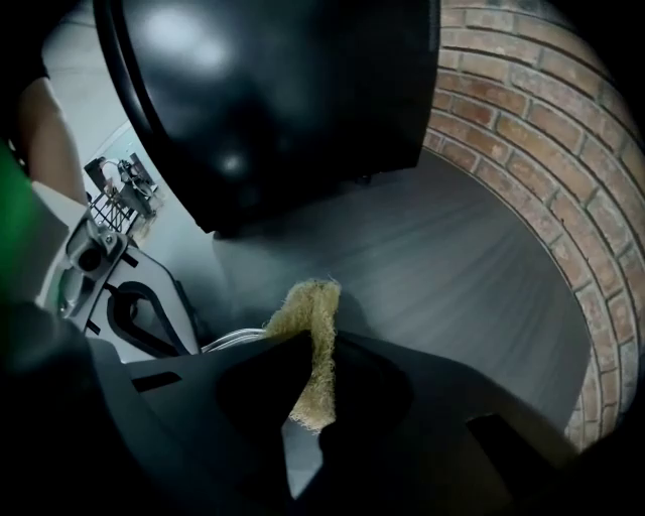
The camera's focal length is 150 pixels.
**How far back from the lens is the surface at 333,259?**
6.6 in.

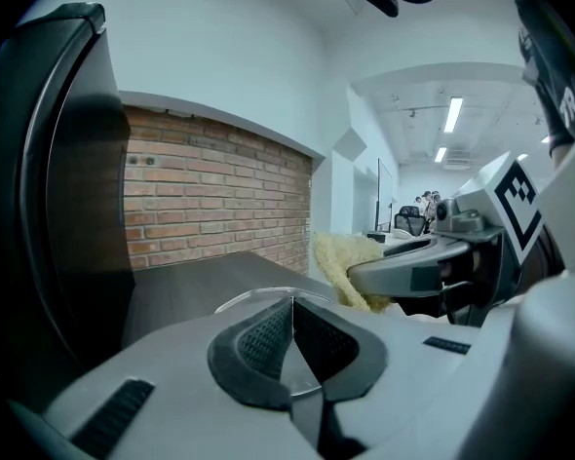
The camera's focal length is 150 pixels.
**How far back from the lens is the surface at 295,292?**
16.7 in.

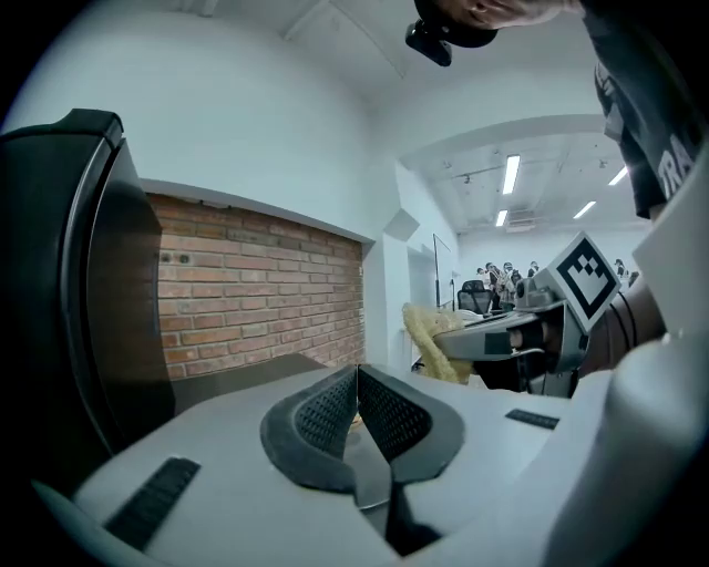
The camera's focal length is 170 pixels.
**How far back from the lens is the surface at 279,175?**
24.7 in.

